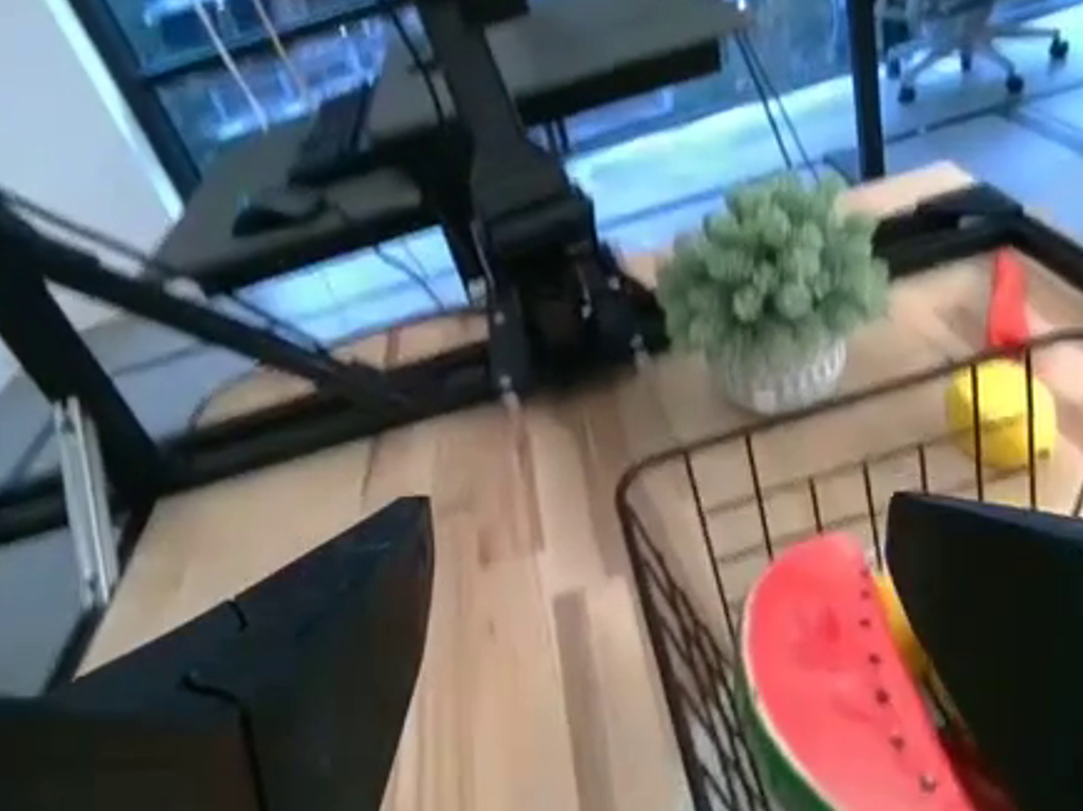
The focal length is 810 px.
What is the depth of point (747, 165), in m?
3.15
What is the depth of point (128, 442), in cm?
62.3
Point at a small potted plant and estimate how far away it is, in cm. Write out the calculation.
Position in the image: (769, 278)
Edges: (706, 361), (864, 219)
Apparent size = √((864 - 706)² + (361 - 219)²) = 212 px
Real size ≈ 13.0 cm
Distance = focal length · real size / apparent size = 810 · 13.0 / 212 = 49.7 cm
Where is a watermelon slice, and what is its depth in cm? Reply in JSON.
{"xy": [849, 749], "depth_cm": 28.0}
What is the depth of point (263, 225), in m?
0.95
